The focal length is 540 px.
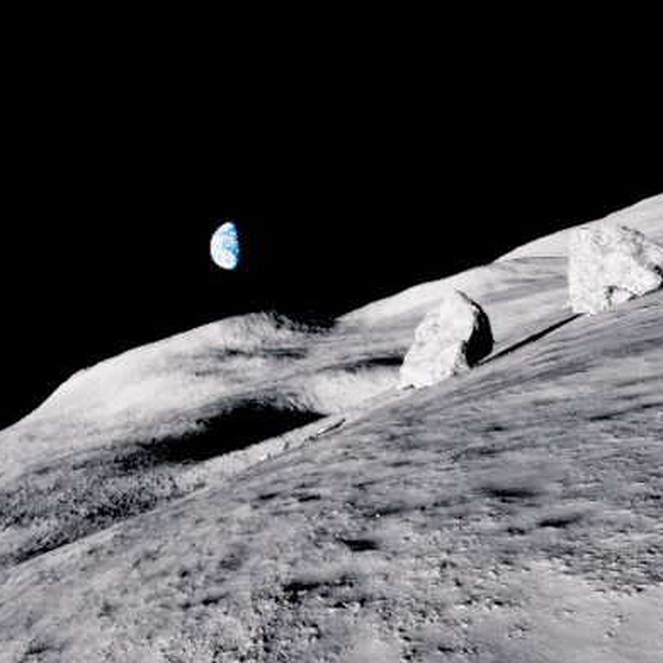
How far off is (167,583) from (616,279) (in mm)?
37543

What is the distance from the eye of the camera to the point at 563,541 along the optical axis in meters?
5.31

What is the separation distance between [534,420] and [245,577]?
6.24 meters

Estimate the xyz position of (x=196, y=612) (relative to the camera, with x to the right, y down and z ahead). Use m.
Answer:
(-1.67, 3.44, 6.38)

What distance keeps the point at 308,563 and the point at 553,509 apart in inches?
115

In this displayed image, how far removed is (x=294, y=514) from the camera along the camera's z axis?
9701 mm

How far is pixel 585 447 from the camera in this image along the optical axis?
798 cm

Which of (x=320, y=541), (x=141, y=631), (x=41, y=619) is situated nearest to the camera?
(x=141, y=631)

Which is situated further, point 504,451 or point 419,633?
point 504,451

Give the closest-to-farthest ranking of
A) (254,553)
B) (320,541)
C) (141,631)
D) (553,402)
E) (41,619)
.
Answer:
(141,631) < (320,541) < (254,553) < (41,619) < (553,402)

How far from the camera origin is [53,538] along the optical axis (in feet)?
186

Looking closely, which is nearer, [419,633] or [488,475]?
[419,633]

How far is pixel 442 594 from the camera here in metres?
5.02

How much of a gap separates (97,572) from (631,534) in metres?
10.6

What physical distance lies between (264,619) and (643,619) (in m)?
3.43

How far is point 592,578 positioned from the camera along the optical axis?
15.0 feet

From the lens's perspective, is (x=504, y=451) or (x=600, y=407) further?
(x=600, y=407)

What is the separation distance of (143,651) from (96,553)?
10.5 meters

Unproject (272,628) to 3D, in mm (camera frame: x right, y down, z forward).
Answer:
(-614, 2983, 5342)

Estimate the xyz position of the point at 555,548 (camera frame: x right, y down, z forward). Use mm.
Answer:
(1993, 2001, 5236)

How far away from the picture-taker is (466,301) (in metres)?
40.6

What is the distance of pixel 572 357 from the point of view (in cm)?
1673

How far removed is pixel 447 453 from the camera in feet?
34.2
